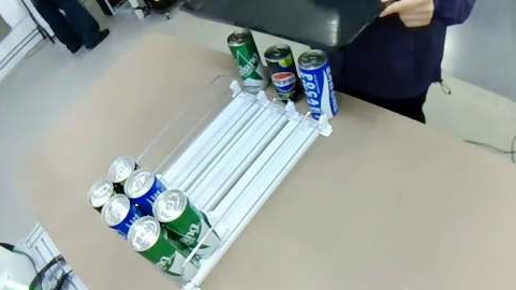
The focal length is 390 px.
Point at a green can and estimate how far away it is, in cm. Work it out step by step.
Location: (182, 219)
Endpoints: (176, 233), (199, 210)
Size in the image = √((199 − 176)² + (233 − 210)²) = 33 px
True size ≈ 4.7 cm
Depth = focal length × true size ÷ size in the image = 390 × 4.7 ÷ 33 = 55.5 cm
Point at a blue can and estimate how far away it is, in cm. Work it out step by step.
Location: (313, 63)
Endpoints: (303, 88), (331, 81)
Size in the image = √((331 − 303)² + (88 − 81)²) = 29 px
True size ≈ 5.0 cm
Depth = focal length × true size ÷ size in the image = 390 × 5.0 ÷ 29 = 67.2 cm
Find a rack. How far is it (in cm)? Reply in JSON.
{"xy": [232, 158], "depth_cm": 70.9}
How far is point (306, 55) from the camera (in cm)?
63.3
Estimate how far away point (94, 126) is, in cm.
87.5
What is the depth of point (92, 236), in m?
0.692
